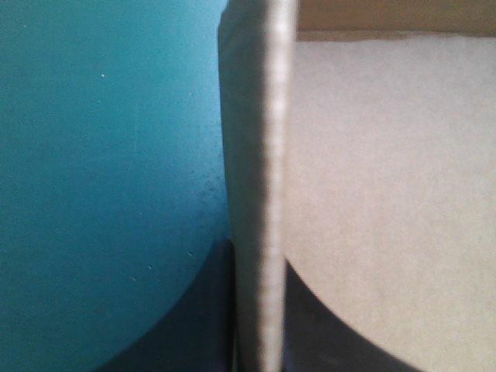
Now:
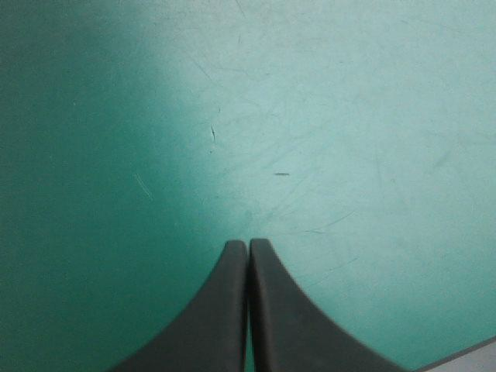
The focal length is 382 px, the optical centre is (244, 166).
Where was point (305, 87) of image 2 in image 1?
out of view
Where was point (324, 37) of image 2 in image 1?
out of view
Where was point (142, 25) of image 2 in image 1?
out of view
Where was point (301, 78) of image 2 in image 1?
out of view
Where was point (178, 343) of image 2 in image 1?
on the gripper
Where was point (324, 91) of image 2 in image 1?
out of view
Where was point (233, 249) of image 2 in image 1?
on the gripper
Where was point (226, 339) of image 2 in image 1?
on the gripper
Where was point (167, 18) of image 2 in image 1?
out of view
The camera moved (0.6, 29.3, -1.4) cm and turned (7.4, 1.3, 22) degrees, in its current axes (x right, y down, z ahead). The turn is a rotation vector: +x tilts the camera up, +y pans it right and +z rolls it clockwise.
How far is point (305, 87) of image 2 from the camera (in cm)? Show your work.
Same point in image 1: out of view, so can't triangulate
Estimated depth ≈ 21.1 cm
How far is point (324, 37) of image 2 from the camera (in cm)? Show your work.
Same point in image 1: out of view, so can't triangulate
Estimated depth ≈ 21.8 cm
